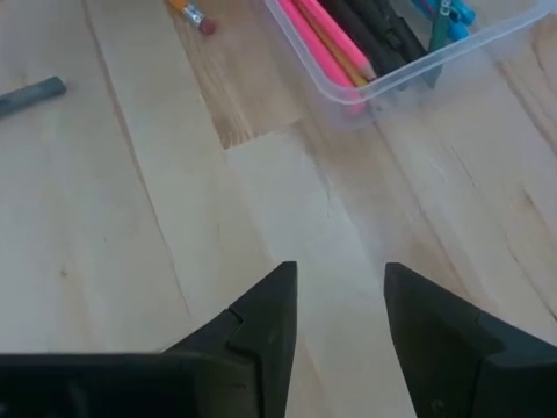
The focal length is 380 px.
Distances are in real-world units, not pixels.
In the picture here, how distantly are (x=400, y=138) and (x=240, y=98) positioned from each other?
0.292 ft

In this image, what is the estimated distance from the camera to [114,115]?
21.1cm

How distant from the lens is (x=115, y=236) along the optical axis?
19.1 cm

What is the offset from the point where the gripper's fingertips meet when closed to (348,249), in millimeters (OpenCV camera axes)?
(15, 0, 72)

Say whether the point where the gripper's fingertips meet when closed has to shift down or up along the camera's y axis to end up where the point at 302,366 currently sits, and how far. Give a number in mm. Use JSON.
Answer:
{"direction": "down", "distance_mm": 51}

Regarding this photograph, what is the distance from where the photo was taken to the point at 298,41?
0.208m

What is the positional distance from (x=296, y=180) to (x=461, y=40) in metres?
0.118

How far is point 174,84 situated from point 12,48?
3.94 inches

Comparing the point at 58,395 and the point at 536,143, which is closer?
the point at 58,395

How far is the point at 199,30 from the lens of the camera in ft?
0.734

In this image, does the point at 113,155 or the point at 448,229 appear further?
the point at 113,155

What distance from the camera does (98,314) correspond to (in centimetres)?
18.1

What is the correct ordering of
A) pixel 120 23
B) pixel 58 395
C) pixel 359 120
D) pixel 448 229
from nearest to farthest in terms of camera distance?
pixel 58 395 → pixel 448 229 → pixel 359 120 → pixel 120 23

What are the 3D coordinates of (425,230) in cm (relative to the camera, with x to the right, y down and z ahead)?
(7.2, 1.0, 18.0)

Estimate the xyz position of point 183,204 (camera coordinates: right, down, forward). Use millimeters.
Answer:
(-47, -2, 193)

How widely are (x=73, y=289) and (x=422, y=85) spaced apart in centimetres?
20.7

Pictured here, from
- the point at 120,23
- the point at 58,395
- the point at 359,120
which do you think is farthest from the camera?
the point at 120,23

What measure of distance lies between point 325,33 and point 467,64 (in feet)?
0.268

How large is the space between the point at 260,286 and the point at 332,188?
110 millimetres

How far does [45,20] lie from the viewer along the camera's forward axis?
0.233 m

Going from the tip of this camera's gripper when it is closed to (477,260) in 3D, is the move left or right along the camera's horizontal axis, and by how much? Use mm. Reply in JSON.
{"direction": "right", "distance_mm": 76}

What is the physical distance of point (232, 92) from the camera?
210 mm

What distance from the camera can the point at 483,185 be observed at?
0.603ft

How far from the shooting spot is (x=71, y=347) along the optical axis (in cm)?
17.8

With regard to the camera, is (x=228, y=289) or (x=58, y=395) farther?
(x=228, y=289)

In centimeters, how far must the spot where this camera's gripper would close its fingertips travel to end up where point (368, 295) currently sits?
7.3

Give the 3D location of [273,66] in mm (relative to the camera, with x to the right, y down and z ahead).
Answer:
(-3, -80, 213)
